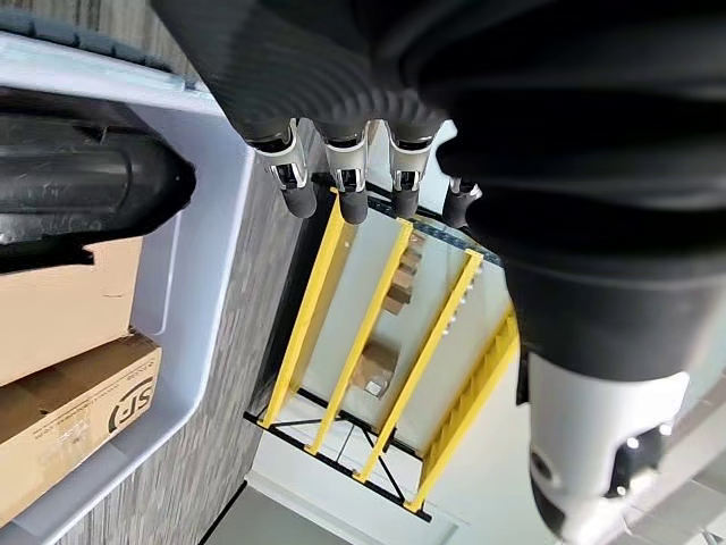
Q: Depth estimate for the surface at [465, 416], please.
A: around 140.0 centimeters
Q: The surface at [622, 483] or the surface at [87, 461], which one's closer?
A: the surface at [622, 483]
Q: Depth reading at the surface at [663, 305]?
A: around 4.7 centimeters
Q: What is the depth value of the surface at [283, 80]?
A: around 7.8 centimeters
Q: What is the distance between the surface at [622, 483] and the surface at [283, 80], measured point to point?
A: around 10.2 centimeters
